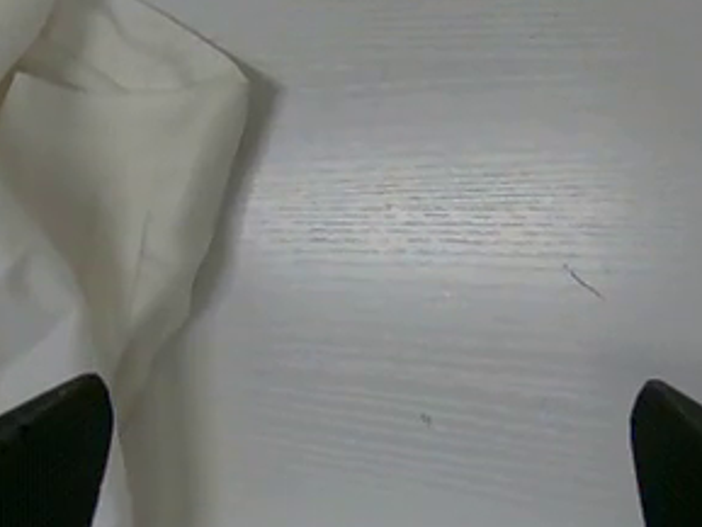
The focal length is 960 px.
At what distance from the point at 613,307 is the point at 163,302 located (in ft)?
0.554

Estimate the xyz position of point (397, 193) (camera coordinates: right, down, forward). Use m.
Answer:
(0.016, -0.024, 0.331)

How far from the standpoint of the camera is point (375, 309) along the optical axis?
1.100 feet

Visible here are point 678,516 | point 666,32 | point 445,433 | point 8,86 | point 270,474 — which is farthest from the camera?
point 8,86

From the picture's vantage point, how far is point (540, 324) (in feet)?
1.014

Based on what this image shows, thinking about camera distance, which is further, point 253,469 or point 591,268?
point 253,469

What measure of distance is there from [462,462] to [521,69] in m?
0.133

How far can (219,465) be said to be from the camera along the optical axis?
0.365 meters

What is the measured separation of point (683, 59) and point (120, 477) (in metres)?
0.243

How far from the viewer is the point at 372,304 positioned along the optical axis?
33.6cm

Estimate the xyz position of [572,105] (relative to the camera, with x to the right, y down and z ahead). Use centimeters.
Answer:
(7.1, -5.1, 30.4)

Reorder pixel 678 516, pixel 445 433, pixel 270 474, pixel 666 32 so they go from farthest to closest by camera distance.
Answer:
pixel 270 474, pixel 445 433, pixel 666 32, pixel 678 516

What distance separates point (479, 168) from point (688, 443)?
0.208m

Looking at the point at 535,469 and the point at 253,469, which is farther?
the point at 253,469

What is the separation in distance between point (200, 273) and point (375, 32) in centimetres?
11.2

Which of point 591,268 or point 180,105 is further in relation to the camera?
point 180,105

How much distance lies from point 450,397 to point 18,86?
218mm

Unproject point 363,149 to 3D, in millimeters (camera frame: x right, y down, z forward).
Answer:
(5, -40, 336)

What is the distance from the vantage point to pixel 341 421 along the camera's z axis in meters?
0.342

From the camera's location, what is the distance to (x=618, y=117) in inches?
11.70

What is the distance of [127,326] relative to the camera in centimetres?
36.8

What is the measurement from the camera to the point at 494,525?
1.039ft

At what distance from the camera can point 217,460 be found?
36.6 cm
